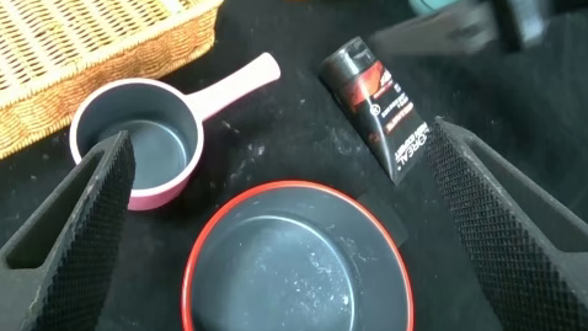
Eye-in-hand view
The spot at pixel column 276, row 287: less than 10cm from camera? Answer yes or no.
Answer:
No
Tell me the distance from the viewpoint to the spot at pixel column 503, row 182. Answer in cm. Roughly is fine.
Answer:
10cm
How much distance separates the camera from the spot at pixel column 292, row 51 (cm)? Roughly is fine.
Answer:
39cm
